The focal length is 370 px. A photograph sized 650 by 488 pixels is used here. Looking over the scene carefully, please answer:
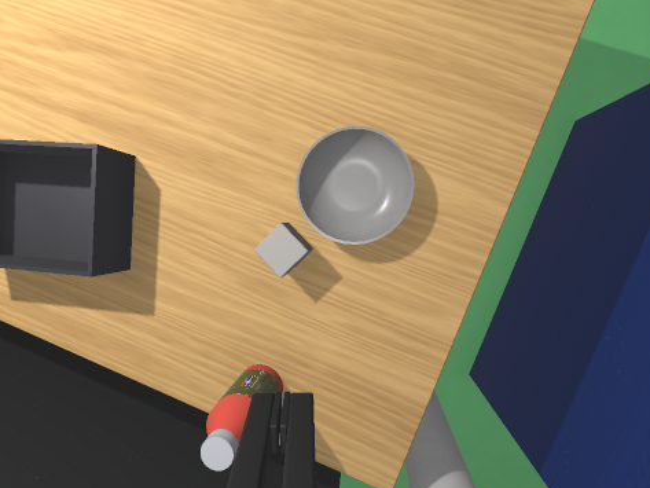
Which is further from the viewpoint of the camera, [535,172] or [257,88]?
[535,172]

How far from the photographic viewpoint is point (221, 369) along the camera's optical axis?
0.46 metres

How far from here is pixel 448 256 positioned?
41.9 cm

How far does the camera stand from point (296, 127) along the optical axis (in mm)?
431

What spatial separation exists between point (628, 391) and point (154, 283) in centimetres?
67.4

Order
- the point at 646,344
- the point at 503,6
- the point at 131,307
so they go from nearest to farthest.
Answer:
the point at 503,6 → the point at 131,307 → the point at 646,344

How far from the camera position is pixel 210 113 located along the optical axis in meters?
0.44

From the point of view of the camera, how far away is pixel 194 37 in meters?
0.44

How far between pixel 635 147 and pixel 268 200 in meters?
0.74

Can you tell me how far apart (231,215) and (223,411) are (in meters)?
0.22

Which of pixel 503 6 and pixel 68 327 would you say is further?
pixel 68 327

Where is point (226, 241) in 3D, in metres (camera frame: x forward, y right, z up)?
(0.447, -0.122, 0.004)

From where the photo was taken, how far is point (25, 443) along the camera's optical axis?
2.101ft

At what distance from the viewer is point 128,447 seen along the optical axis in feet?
2.34

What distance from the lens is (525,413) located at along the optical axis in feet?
2.46

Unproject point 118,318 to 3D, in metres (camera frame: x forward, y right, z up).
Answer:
(0.468, -0.266, -0.095)

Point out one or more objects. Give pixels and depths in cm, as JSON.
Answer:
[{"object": "bin", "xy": [50, 206], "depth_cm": 46.7}, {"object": "bottle", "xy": [234, 414], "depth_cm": 34.5}, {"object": "bowl", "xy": [355, 184], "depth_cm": 42.3}, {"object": "block", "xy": [283, 249], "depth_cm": 39.6}]

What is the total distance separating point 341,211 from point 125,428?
0.69 m
